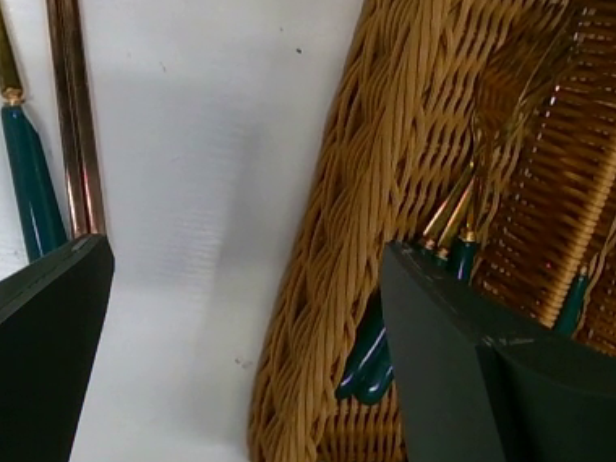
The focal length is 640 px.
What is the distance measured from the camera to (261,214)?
0.894 ft

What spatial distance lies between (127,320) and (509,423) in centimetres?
21.7

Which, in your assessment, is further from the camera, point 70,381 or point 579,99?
point 579,99

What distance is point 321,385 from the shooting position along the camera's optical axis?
0.238m

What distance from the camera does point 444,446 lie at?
0.335 ft

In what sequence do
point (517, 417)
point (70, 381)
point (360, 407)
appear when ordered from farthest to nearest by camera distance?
point (360, 407) > point (70, 381) > point (517, 417)

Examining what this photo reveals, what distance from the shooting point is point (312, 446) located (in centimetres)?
25.3

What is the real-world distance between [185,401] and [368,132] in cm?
15.0

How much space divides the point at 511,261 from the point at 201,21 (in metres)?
0.175

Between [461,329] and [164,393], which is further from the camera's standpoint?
[164,393]

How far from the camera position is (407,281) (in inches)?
4.95

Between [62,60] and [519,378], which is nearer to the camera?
[519,378]

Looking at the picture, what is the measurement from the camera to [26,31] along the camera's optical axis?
0.210 m

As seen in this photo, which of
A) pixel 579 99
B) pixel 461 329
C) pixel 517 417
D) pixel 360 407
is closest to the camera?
pixel 517 417

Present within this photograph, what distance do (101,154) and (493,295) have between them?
188mm

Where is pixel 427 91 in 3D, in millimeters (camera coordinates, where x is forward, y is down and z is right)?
(213, -47, 40)

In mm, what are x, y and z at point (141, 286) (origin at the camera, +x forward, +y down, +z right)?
(264, 23, -69)

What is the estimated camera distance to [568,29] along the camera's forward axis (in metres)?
0.280

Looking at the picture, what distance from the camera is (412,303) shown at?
0.399ft

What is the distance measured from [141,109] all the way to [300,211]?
0.272 feet

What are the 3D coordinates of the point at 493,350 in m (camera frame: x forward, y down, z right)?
(0.085, 0.015, 0.024)

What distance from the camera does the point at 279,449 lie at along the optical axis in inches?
10.07

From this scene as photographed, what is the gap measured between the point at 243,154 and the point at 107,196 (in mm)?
57
